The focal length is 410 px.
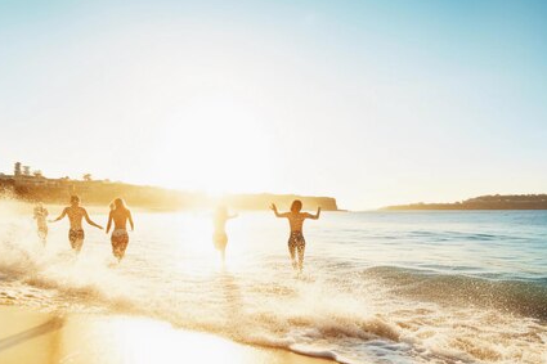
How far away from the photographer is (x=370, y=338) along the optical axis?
6644 millimetres

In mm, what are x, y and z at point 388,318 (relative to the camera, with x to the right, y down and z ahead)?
(2309, 2749, 8001)

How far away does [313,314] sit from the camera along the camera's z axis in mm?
7511

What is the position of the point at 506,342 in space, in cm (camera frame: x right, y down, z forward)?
(397, 274, 659)

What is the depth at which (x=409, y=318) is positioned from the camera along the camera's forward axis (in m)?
8.14

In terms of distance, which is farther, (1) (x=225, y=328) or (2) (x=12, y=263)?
(2) (x=12, y=263)

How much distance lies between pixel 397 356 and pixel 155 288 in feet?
21.3

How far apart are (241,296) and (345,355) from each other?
4384mm

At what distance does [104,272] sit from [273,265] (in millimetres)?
6116

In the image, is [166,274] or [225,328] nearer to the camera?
[225,328]

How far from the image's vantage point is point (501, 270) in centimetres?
1440

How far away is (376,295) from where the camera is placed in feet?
34.7

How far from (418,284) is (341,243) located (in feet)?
51.2

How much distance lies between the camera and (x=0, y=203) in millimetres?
76440

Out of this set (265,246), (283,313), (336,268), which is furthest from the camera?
(265,246)

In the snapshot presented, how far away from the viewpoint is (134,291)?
9706 mm

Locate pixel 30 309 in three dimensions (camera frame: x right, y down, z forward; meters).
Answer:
(-4.40, 2.35, 7.79)

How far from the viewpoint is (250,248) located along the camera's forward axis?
23.4 meters

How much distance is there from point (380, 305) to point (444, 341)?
9.60 ft

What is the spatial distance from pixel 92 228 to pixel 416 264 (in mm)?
28205

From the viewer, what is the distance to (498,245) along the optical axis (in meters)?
24.6

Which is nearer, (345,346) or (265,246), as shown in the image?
(345,346)

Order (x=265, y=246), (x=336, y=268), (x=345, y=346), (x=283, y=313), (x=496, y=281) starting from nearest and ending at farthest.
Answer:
(x=345, y=346)
(x=283, y=313)
(x=496, y=281)
(x=336, y=268)
(x=265, y=246)
